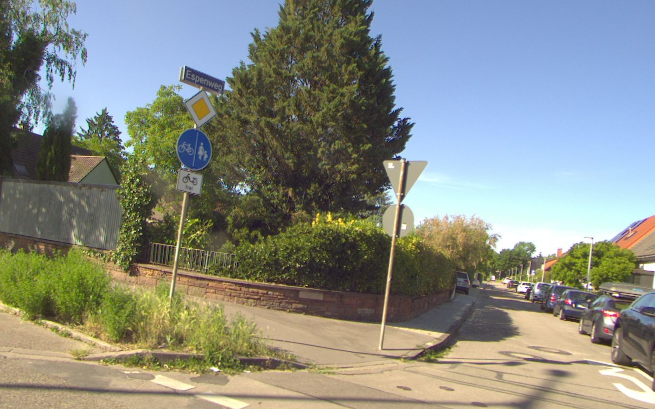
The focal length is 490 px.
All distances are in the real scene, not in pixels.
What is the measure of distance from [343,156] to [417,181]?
1568 centimetres

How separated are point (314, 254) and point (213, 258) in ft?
11.1

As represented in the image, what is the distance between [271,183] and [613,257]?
29225 millimetres

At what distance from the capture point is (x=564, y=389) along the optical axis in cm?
775

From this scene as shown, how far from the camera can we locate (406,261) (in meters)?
12.2

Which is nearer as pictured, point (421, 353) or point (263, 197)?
point (421, 353)

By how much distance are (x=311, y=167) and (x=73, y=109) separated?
13.2 metres

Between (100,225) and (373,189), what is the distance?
1820 cm

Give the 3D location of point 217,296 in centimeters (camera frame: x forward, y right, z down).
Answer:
(1016, -236, 191)

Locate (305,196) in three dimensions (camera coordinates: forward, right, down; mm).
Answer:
(26291, -1237, -393)

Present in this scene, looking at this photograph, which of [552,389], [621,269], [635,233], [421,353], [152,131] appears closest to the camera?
[552,389]

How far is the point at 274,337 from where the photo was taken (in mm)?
7815

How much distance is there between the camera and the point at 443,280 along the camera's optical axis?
20820 mm

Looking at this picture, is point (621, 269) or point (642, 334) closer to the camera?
point (642, 334)

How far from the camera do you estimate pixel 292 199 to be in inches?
1010

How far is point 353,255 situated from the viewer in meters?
11.0

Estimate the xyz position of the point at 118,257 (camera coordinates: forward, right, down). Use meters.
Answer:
(11.06, -4.98, 1.20)

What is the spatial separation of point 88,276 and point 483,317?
674 inches

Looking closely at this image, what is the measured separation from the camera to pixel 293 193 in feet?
84.1

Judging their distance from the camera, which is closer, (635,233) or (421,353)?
(421,353)

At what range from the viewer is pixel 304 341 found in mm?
8014

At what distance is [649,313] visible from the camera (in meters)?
9.39

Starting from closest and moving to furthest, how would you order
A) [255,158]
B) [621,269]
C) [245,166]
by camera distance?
[255,158] → [245,166] → [621,269]
